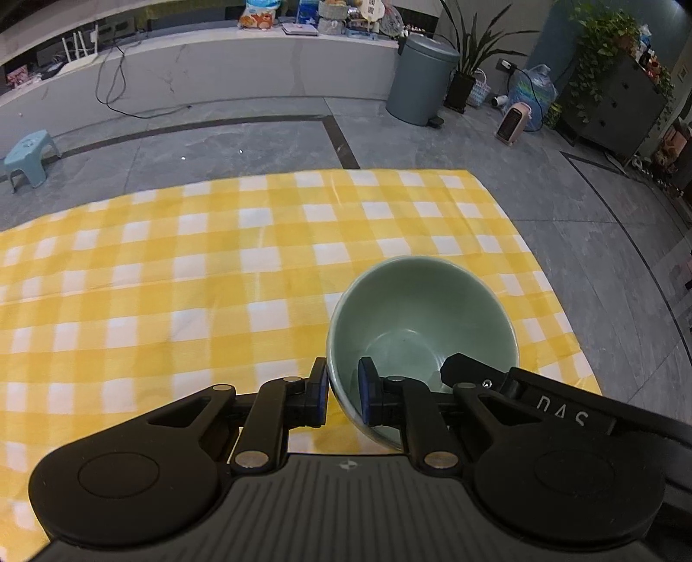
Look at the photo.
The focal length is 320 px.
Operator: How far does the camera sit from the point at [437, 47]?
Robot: 102.7 cm.
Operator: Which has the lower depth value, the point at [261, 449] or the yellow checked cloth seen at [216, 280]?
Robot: The point at [261, 449].
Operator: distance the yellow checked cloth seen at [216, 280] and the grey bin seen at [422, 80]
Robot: 132.0 cm.
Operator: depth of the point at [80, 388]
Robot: 18.5 cm.
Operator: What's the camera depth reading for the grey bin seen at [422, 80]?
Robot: 114.7 cm.
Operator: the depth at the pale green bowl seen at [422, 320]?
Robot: 18.3 cm.
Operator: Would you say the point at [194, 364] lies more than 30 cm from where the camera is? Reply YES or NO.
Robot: NO.
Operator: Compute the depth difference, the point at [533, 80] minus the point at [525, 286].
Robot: 112.1 cm.
